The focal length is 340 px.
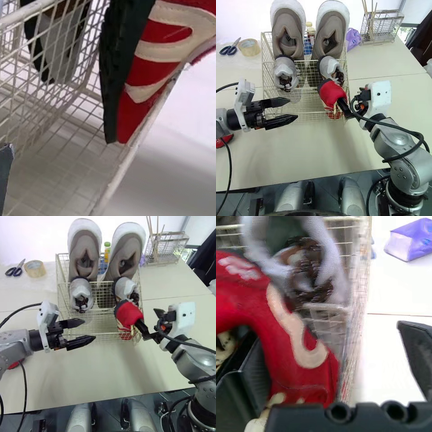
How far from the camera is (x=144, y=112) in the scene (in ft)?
0.627

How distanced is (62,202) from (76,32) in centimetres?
12.1

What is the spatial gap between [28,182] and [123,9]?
155 mm

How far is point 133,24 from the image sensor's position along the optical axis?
0.142 meters

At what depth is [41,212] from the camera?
22.9cm

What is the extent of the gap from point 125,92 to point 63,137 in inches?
4.88

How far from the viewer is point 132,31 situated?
5.73 inches

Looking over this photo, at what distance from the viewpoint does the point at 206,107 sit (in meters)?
0.407

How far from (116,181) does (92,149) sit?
6.62 inches

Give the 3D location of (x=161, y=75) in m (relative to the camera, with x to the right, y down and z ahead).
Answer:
(0.027, -0.016, 0.170)

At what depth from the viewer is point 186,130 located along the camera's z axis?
35.7 centimetres

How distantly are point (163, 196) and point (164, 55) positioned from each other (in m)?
0.152

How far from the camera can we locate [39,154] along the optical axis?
267 millimetres

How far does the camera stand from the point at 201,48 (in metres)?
0.163

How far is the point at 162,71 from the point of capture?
167 millimetres

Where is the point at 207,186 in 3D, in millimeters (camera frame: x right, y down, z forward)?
(91, 71, 301)

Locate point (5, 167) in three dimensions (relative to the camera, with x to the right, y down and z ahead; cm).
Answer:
(-2.8, 1.6, 9.1)

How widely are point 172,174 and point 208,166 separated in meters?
0.047
